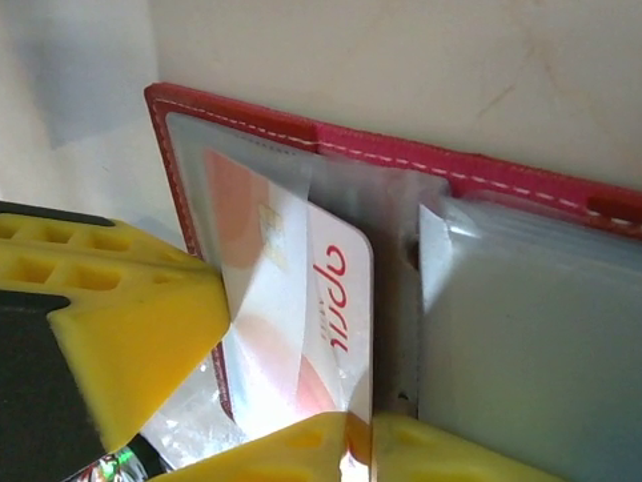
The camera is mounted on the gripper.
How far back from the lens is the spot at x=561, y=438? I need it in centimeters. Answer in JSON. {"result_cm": 6.8}
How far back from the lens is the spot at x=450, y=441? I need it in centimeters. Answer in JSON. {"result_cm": 7.5}
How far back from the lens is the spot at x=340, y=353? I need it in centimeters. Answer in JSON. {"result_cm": 9.3}
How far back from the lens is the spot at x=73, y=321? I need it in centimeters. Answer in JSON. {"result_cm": 9.9}
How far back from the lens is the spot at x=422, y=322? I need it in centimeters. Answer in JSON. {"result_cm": 7.9}
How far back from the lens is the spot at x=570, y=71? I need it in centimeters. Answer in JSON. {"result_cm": 5.4}
